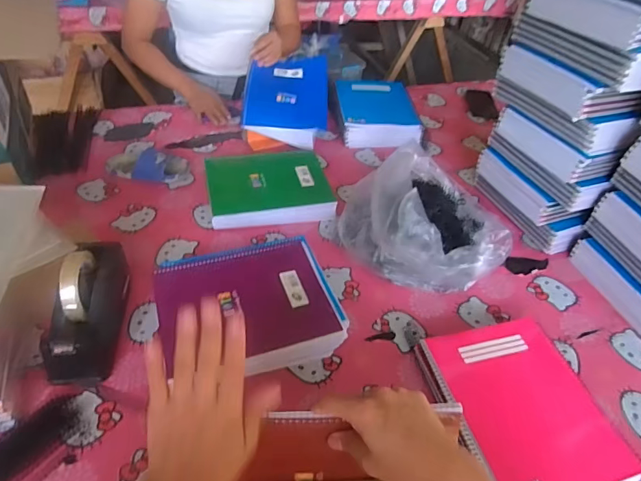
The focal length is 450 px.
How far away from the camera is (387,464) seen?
0.38 metres

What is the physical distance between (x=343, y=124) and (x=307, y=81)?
0.14 metres

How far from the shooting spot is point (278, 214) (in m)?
0.93

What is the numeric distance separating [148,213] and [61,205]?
17.9 cm

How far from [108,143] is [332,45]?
187.9 cm

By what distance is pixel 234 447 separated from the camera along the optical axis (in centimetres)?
38.7

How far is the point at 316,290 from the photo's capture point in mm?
723

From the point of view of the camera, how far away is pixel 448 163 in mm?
1187

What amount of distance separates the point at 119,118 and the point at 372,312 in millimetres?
889

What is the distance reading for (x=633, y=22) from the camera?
643mm

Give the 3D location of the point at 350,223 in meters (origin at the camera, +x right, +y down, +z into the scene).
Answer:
(0.060, -0.032, 0.879)

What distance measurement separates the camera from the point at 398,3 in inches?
93.29

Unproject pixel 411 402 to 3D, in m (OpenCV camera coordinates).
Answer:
(0.084, 0.148, 0.409)

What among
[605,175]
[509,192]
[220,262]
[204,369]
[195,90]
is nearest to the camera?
[204,369]

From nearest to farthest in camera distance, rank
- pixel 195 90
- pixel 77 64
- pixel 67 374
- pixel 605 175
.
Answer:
pixel 67 374, pixel 605 175, pixel 195 90, pixel 77 64

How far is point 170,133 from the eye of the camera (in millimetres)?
1186

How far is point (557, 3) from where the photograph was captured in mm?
752

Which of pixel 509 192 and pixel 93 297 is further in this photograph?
pixel 509 192

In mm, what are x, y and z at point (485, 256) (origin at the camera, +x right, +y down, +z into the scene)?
(290, 28, 782)

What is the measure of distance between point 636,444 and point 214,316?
650mm

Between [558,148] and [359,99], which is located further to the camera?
[359,99]

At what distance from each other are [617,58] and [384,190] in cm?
40.7

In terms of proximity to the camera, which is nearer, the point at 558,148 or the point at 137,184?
the point at 558,148
